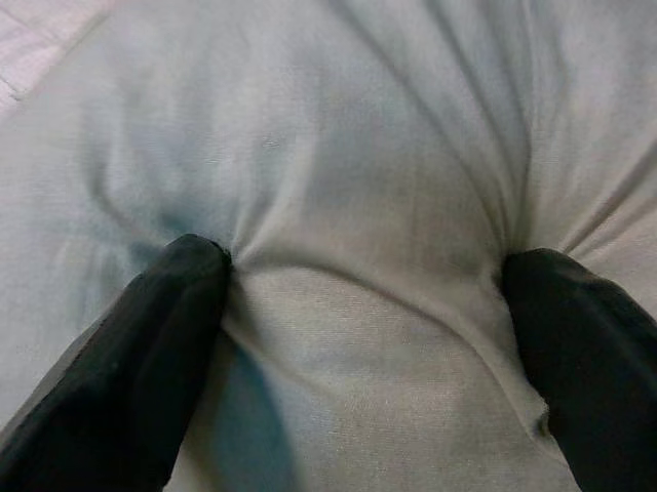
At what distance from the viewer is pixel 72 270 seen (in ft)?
0.30

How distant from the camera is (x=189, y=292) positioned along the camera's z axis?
0.248 ft

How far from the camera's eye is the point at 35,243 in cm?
9.1

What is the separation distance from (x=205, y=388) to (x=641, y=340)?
77 millimetres

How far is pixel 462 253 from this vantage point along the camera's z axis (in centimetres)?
9.1

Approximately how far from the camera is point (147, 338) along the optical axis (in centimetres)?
6.3

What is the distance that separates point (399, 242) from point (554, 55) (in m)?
0.06

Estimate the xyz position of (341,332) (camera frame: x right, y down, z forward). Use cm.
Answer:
(0.3, 1.8, 8.6)

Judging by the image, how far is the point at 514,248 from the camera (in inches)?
3.89

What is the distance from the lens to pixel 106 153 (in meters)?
0.09

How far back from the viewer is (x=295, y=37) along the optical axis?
9.2 centimetres

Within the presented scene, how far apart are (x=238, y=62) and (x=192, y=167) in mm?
26

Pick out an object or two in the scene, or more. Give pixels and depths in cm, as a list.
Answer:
- white cloth [359, 206]: 8.7 cm

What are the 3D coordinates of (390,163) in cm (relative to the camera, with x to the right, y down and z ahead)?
(1.3, -1.6, 8.6)
